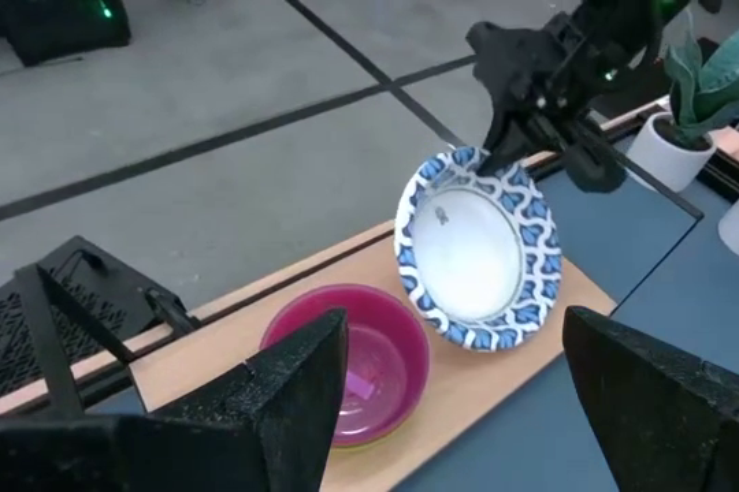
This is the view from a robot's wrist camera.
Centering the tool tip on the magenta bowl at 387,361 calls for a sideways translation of 3.4 centimetres left.
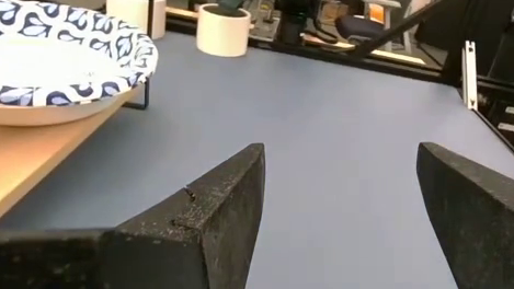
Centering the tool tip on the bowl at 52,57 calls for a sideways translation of 26.8 centimetres left.
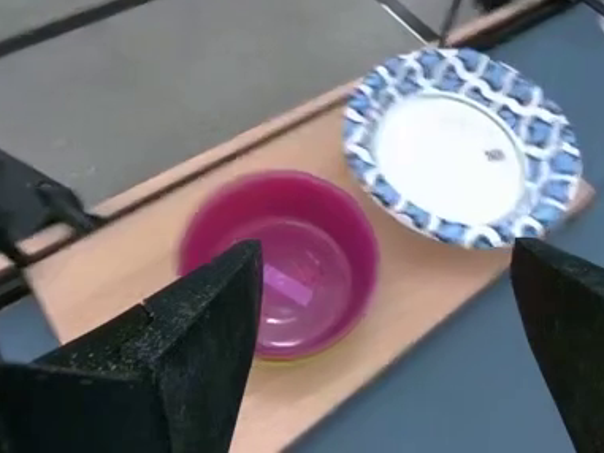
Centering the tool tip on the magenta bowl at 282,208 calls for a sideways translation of 5.1 centimetres left.
